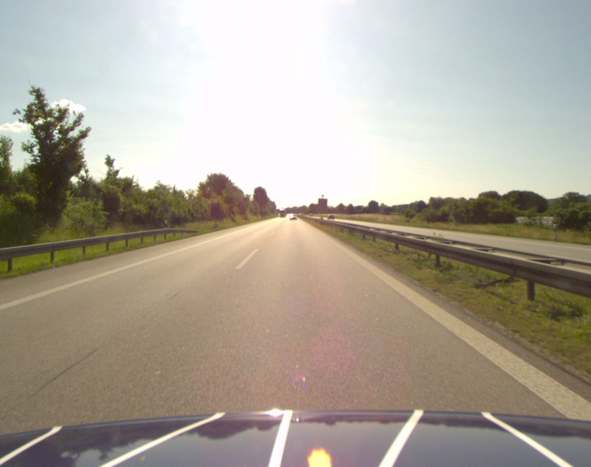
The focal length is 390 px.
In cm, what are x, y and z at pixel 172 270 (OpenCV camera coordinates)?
(-375, 112, 1170)

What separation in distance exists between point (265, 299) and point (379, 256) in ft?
24.1

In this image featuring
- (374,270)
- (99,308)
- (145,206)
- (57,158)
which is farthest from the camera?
(145,206)

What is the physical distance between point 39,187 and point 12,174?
2777 mm

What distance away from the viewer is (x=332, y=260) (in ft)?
43.7

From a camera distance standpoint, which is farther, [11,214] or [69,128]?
[69,128]

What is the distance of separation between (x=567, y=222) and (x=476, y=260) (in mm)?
36697

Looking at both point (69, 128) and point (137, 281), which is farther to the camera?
point (69, 128)

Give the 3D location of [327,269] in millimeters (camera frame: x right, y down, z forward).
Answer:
(936, 1033, 11460)

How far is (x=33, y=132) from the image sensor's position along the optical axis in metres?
19.5

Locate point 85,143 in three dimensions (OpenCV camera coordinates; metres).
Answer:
(-11.99, -5.10, 21.47)

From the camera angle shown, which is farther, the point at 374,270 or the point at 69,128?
the point at 69,128

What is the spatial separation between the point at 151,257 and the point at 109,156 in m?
23.6

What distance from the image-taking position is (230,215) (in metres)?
73.4

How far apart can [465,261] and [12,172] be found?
24573 millimetres

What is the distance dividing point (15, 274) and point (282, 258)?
8.31 m

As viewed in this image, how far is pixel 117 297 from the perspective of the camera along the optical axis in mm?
8170

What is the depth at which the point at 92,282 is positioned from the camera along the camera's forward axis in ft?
33.2

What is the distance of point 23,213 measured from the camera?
20.9 meters

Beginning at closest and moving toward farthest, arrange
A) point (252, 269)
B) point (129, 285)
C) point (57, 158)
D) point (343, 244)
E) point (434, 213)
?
1. point (129, 285)
2. point (252, 269)
3. point (343, 244)
4. point (57, 158)
5. point (434, 213)

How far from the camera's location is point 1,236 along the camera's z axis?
53.2ft

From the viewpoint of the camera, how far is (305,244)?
65.5ft

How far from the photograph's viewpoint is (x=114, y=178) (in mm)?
35136
